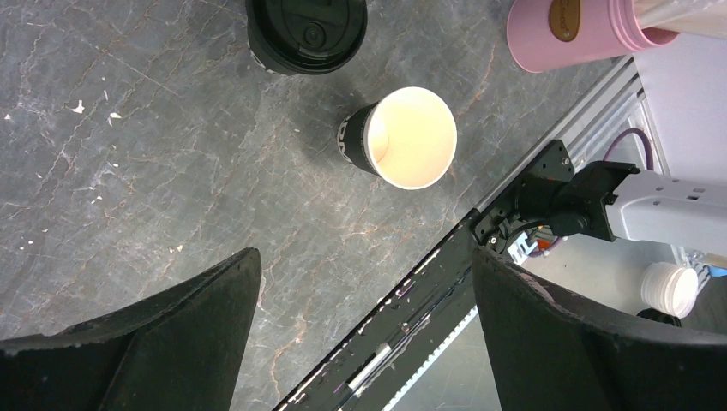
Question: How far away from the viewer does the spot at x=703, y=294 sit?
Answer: 32.8 inches

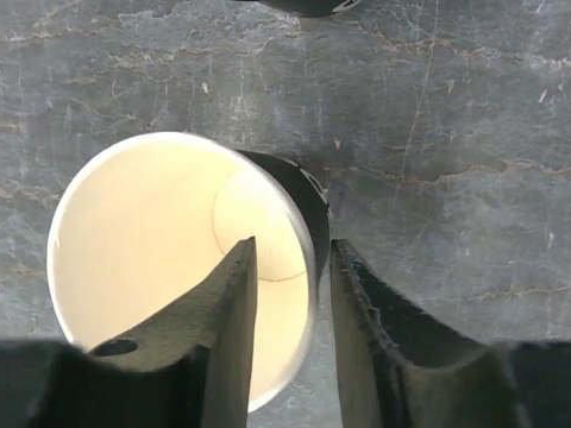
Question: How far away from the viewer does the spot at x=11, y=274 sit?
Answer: 12.1 inches

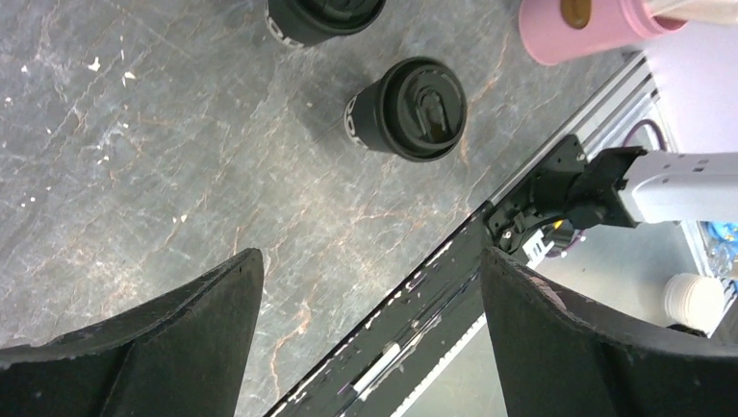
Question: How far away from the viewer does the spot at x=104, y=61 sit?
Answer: 13.5 inches

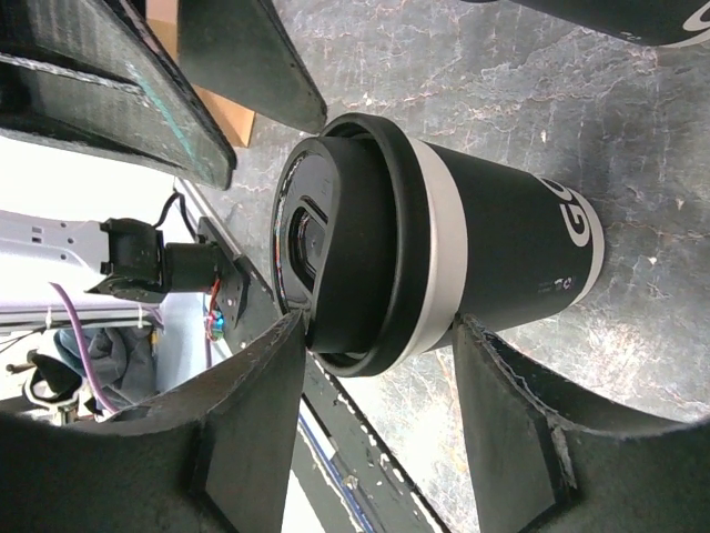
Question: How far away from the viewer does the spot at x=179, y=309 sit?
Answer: 32.2 inches

